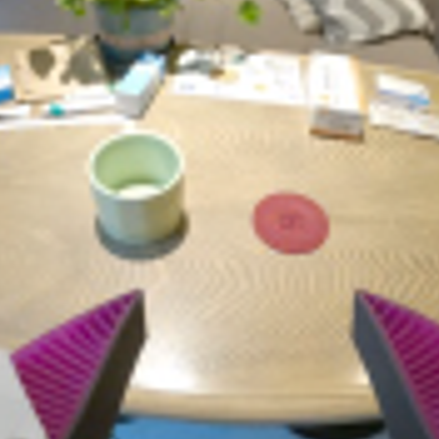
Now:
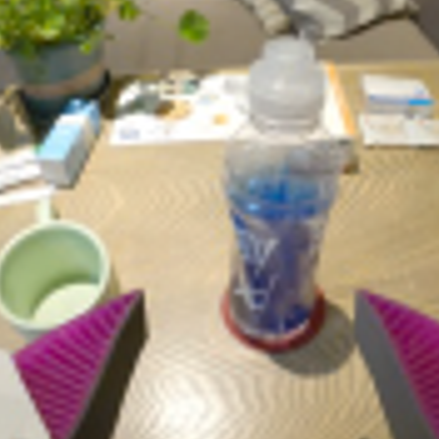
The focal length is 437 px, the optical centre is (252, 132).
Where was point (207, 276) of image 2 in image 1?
[243, 194]
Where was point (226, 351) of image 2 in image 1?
[252, 247]
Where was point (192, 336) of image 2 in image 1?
[228, 232]
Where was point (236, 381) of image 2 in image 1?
[258, 267]
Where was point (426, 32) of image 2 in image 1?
out of view
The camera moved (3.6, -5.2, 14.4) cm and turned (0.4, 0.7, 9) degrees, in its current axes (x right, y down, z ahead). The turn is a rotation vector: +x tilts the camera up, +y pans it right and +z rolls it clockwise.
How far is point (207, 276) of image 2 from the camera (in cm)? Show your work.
In image 1: (243, 194)
Lens distortion: too large to triangulate
Depth by eye ≈ 38.3 cm
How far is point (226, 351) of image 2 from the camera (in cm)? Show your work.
In image 1: (252, 247)
Lens distortion: too large to triangulate
Depth by eye ≈ 32.5 cm
